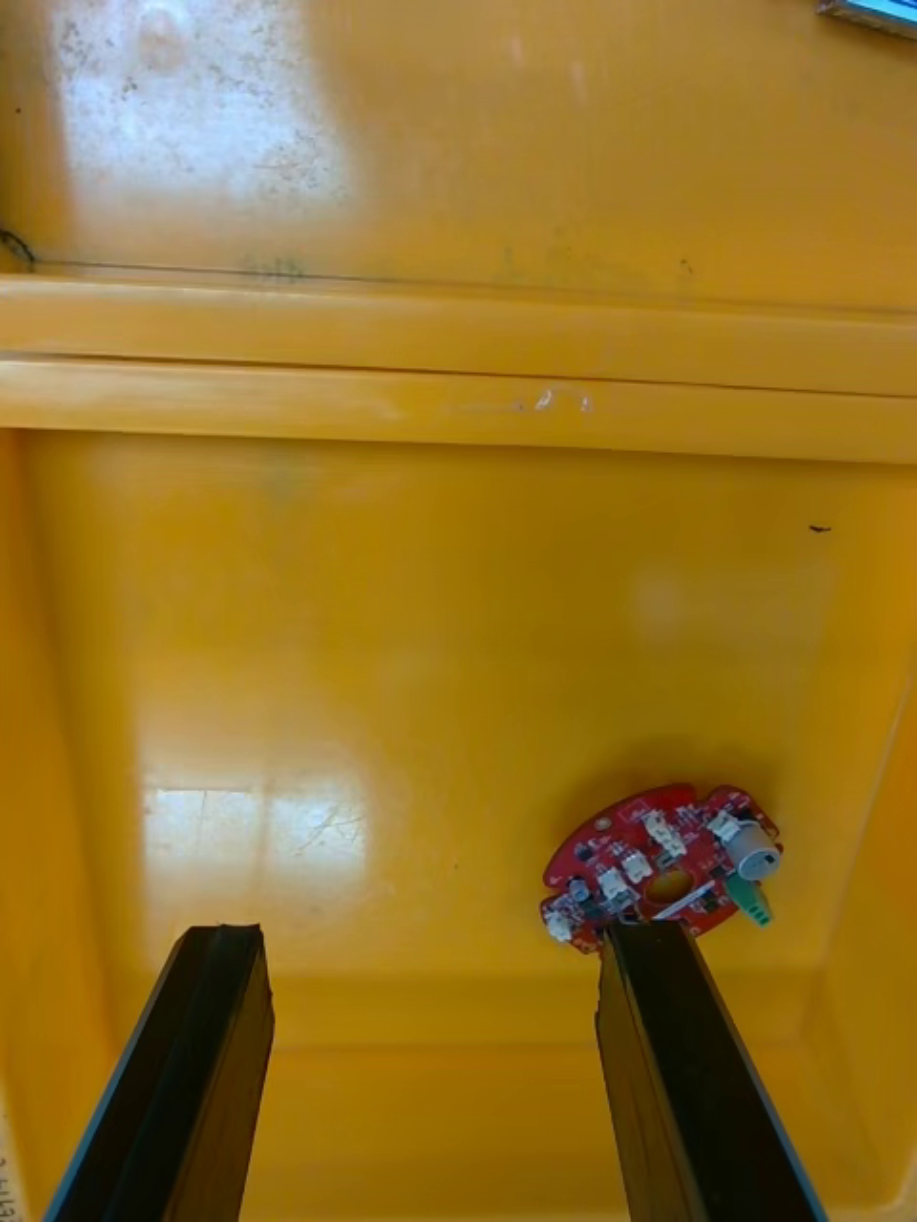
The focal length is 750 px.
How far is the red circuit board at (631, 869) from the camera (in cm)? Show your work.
Physical size ~ 8.9 cm
Edges: (543, 885), (780, 844)
Apparent size = sqrt((780 - 543)**2 + (885 - 844)**2) = 241 px
Depth = focal length * physical size / apparent size = 750 * 8.9 / 241 = 27.7 cm
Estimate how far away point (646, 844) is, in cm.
27.2
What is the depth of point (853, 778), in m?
0.284
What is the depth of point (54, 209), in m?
0.204
